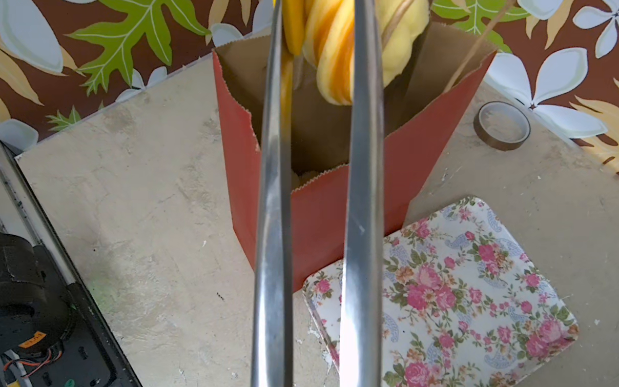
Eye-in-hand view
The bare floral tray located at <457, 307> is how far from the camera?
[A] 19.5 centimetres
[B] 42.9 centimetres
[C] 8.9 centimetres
[B]
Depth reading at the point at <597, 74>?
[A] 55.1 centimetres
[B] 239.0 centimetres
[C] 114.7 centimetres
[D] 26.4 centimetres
[A]
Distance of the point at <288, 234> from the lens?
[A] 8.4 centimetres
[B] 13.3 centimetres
[A]
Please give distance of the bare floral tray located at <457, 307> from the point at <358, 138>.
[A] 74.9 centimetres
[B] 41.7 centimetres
[B]
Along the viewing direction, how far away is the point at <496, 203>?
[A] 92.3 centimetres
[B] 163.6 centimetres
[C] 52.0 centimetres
[C]
